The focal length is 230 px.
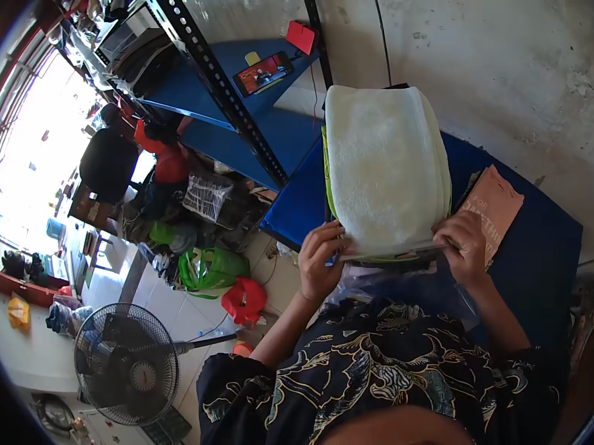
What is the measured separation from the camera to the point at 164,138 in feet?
4.18

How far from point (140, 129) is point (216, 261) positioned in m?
1.07

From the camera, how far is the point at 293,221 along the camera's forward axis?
0.69 metres

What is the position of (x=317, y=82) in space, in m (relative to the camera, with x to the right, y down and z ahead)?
(0.069, -0.535, 0.751)

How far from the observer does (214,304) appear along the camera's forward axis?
1.47 meters

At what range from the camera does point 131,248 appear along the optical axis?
6.823 ft

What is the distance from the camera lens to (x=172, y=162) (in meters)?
1.36

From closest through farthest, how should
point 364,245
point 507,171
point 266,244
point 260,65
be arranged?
point 364,245 → point 260,65 → point 507,171 → point 266,244

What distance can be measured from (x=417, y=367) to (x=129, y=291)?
90.95 inches

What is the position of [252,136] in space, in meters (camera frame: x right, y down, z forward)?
(-0.120, -0.225, 0.563)

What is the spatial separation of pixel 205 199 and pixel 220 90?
88.7 centimetres

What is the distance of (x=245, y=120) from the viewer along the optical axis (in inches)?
20.15

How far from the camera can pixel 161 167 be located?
51.81 inches

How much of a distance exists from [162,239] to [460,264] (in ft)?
4.87

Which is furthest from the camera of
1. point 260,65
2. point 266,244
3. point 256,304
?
point 266,244

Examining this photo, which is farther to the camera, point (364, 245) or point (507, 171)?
point (507, 171)

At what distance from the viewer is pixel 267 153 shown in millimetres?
644

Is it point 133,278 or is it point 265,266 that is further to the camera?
point 133,278

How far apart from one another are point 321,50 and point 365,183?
561 millimetres

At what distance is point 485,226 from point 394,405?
52.8 cm

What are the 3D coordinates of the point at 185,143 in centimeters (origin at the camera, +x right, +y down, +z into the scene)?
(-76.1, -51.6, 134.5)

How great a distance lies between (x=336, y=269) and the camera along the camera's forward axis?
1.122 feet

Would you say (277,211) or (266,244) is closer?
(277,211)
